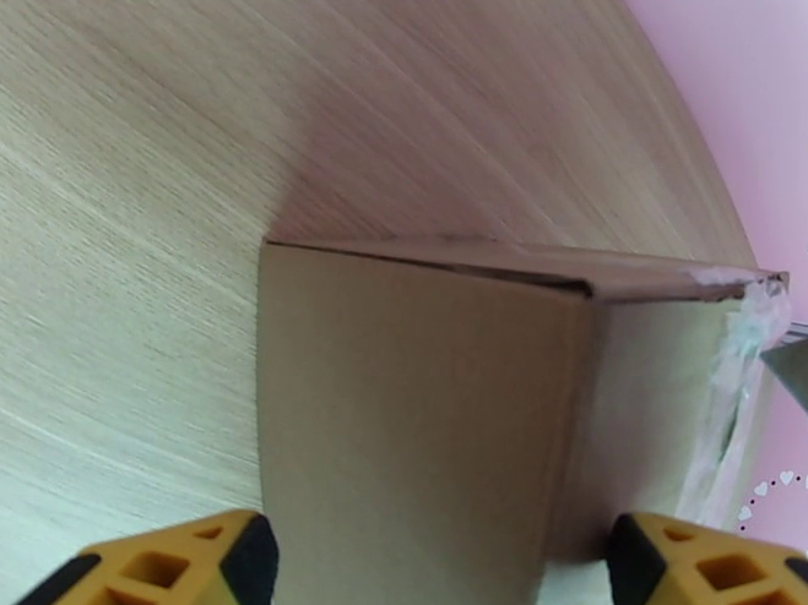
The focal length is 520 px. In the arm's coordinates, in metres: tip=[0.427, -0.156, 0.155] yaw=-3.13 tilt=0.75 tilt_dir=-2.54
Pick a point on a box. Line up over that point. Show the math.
Box: at (419, 419)
Going straight down, the gripper lands at: (231, 375)
Gap right in the image ≈ 0.007 m
Gap up in the image ≈ 0.018 m (as if seen from straight overhead; perspective puts the point's pixel below the landing spot)
Image right, in the arm's axes = (cos(yaw), sin(yaw)) = (cos(-3.13), sin(-3.13)) = (-1.000, -0.012)
Image up, in the arm's axes = (-sin(yaw), cos(yaw)) = (0.012, -1.000)
Move = gap right · image right + gap up · image up = 0.007 · (-1.000, -0.012) + 0.018 · (0.012, -1.000) = (-0.007, -0.018) m
Goal = tip + move = (0.427, -0.156) + (-0.007, -0.018) = (0.420, -0.174) m
Length of the move = √((-0.007)² + (-0.018)²) = 0.019 m
Lined up before moving (within 0.02 m)? 0.019 < 0.02, so yes
